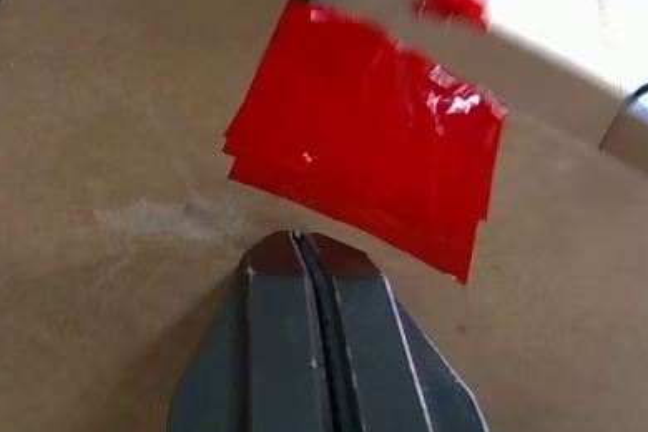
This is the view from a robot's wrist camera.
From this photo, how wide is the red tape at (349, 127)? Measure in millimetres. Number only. 46
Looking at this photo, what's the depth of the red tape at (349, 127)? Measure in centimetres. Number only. 11.5
